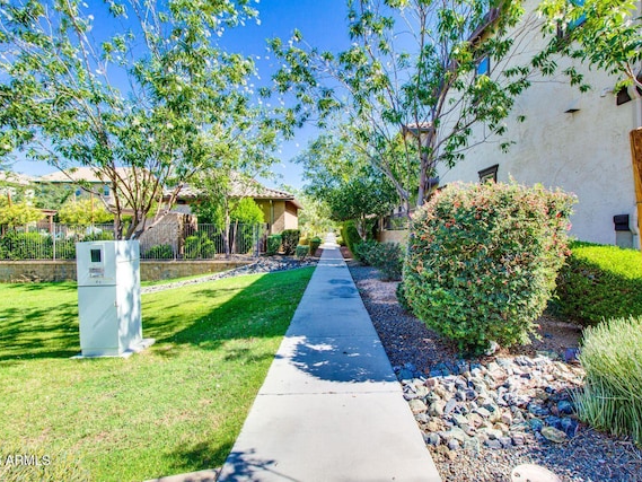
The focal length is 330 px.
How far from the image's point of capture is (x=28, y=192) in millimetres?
22591

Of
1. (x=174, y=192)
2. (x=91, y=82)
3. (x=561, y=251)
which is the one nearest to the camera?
(x=561, y=251)

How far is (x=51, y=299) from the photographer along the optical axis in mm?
11705

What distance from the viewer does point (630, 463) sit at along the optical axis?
2.38 meters

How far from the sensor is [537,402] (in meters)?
3.26

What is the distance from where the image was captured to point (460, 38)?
6646 mm

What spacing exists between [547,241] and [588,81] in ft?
18.1

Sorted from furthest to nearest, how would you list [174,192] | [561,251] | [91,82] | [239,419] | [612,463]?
[174,192], [91,82], [561,251], [239,419], [612,463]

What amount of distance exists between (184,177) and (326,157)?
730 centimetres

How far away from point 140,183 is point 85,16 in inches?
115

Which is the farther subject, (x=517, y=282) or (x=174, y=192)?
(x=174, y=192)

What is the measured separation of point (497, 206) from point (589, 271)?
2.34 m

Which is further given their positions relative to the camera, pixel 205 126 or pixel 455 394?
pixel 205 126

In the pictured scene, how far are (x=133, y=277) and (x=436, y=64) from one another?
287 inches

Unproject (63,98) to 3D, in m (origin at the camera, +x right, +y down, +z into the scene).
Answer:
(-4.04, -2.24, 5.31)

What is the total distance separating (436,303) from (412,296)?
485 mm

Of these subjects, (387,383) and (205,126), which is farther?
(205,126)

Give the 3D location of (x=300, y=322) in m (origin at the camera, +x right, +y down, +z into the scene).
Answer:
(-0.39, 1.59, 6.45)

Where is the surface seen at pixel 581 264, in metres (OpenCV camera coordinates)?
(4.05, 0.37, 4.98)

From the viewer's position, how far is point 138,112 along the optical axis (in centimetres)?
593

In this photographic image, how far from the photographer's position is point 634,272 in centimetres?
444

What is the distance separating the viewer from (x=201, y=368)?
15.2 ft

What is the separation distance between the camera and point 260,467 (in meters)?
2.58
